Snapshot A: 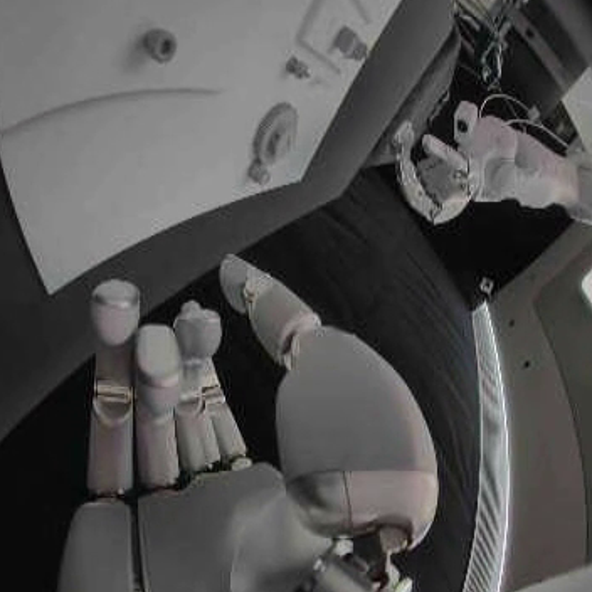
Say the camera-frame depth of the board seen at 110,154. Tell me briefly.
Looks like 0.10m.
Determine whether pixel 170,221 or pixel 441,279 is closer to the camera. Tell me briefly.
Pixel 170,221 is closest.
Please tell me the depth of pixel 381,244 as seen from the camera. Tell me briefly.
I'd estimate 1.68m.
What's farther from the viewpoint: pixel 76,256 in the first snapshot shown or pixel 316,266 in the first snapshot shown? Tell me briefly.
I'd go with pixel 316,266 in the first snapshot shown.
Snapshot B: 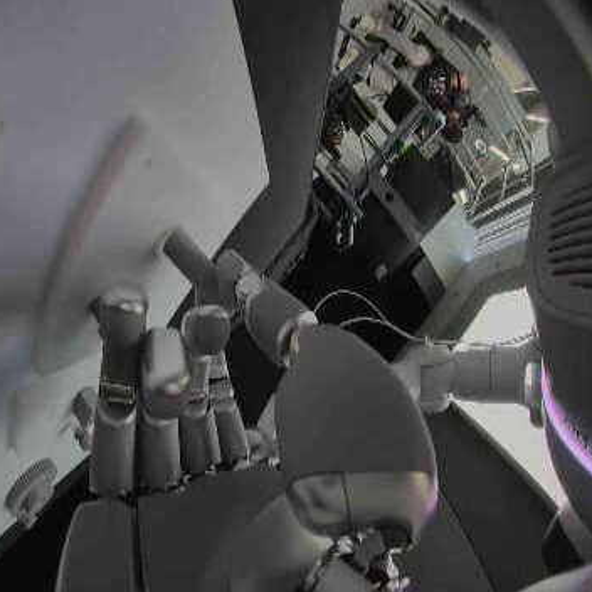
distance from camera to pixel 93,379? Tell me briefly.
0.12m.
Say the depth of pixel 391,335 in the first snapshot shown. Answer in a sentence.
The camera is 1.37m from pixel 391,335 in the first snapshot shown.
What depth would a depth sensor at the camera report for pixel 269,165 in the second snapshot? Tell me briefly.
The depth is 0.20m.
